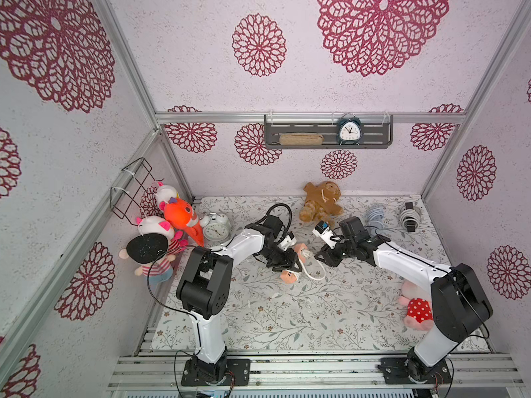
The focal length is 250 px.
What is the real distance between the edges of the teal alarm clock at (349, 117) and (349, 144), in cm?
9.6
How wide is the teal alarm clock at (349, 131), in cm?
9.9
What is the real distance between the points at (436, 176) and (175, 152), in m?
1.184
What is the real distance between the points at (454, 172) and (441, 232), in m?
0.279
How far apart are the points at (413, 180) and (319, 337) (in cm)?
86.3
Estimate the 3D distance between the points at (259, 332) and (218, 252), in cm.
42.0
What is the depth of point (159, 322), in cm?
86.0
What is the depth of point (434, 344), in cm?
58.4
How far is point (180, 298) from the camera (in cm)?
52.6
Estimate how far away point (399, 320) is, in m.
0.862
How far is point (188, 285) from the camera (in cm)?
52.2
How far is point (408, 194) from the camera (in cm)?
127.4
